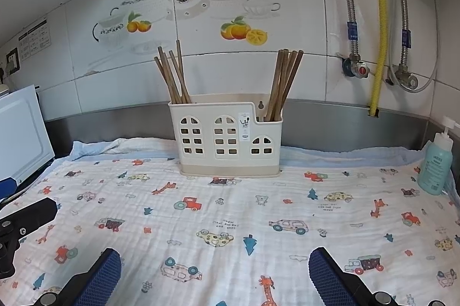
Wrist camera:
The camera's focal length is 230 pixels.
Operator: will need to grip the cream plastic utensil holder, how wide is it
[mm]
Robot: 187 mm
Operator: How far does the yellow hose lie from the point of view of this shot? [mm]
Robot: 353 mm
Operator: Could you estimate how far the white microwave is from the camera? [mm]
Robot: 444 mm
